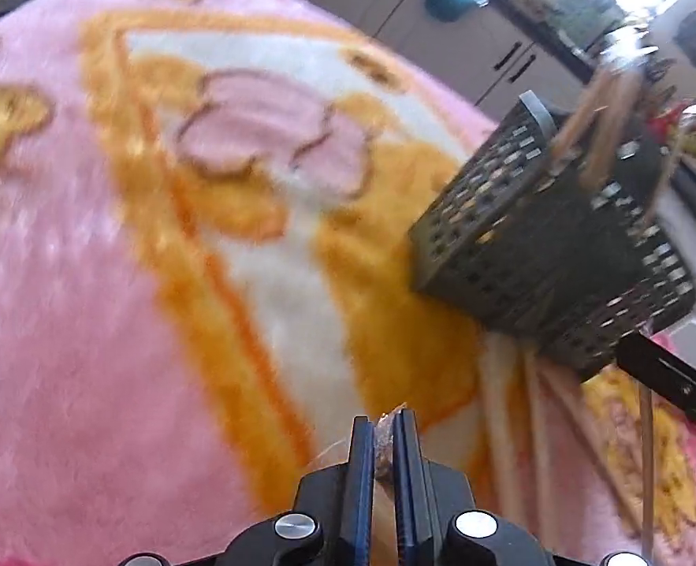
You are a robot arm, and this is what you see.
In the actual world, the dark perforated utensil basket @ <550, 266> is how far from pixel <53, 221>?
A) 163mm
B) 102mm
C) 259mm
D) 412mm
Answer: C)
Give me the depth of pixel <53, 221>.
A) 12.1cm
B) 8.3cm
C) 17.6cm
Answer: C)
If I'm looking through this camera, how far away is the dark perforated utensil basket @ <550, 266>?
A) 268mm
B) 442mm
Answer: A)
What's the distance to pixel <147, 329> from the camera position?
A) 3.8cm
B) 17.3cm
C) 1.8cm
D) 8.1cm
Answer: B)
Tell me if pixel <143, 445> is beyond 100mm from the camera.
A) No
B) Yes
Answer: B)
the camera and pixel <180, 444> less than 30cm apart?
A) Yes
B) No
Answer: A)
